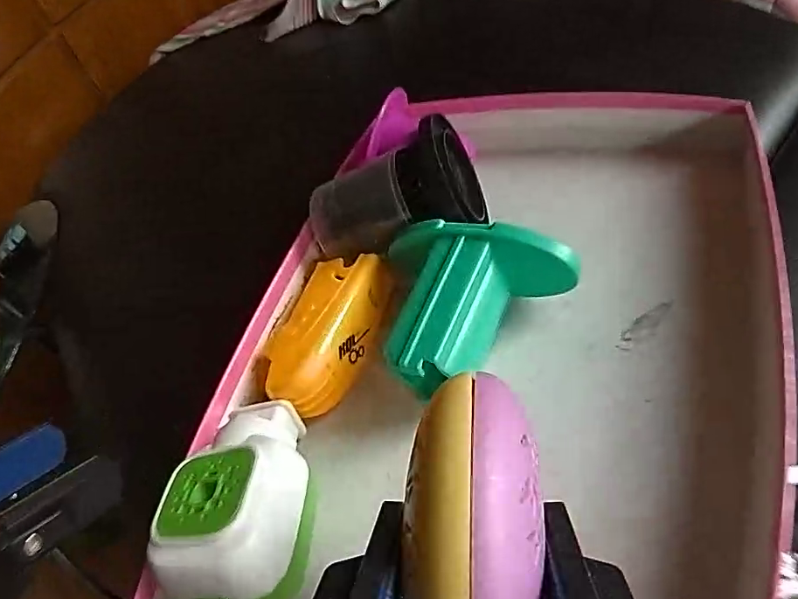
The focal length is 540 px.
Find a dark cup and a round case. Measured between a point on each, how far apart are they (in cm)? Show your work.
Dark cup: pixel (396, 200), depth ≈ 20.0 cm
Round case: pixel (475, 550), depth ≈ 8.9 cm
Gap in the image plane ≈ 10.2 cm
Depth gap = 20.0 - 8.9 = 11.1 cm
Distance = √(gap in the image plane² + depth gap²) = √(10.2² + 11.1²) = 15.1 cm
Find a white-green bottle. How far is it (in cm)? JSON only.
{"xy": [234, 532], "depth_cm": 13.7}
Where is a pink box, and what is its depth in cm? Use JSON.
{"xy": [780, 323], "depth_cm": 14.4}
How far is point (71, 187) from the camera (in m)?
0.48
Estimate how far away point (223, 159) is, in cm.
36.1
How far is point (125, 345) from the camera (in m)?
0.28
